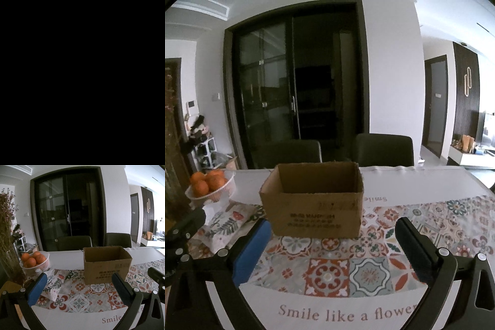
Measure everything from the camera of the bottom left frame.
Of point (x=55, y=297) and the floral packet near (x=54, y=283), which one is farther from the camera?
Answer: The floral packet near (x=54, y=283)
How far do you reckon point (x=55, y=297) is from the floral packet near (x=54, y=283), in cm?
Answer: 7.3 cm
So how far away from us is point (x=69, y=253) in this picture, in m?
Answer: 0.721 m
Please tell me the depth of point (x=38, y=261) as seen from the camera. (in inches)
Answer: 17.9 in
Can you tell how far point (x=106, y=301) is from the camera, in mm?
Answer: 279 mm
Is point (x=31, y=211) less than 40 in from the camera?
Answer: No
